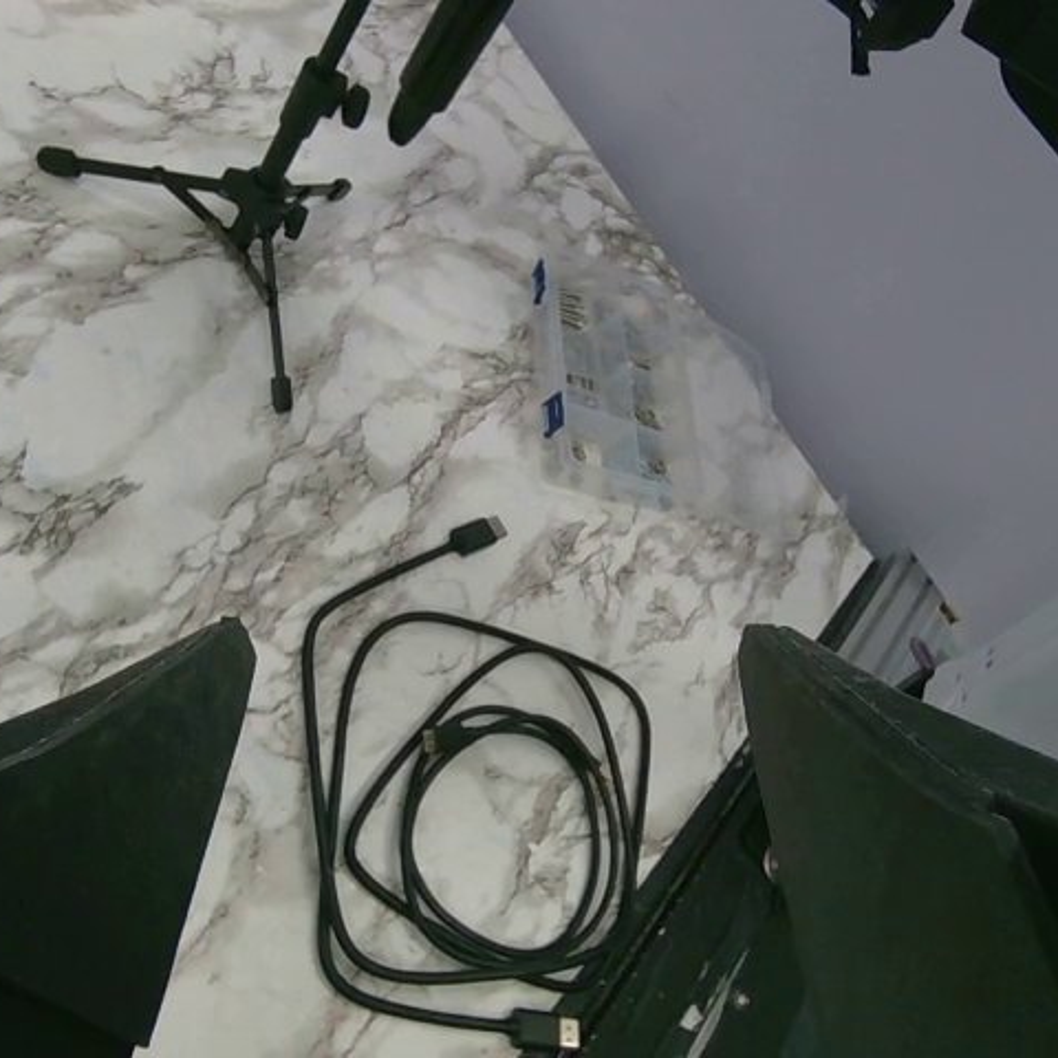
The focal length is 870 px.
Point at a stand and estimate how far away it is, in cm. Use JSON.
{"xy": [270, 203], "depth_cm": 49.9}
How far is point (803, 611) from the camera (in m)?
0.757
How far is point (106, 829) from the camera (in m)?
0.097
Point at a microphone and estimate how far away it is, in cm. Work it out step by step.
Location: (435, 78)
Edge pixels: (418, 49), (464, 78)
Span in the image = sqrt((464 - 418)^2 + (78 - 49)^2) = 54 px
True span ≈ 2.9 cm
Distance = focal length * true span / span in the image = 870 * 2.9 / 54 = 46.7 cm
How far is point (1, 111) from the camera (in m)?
0.496
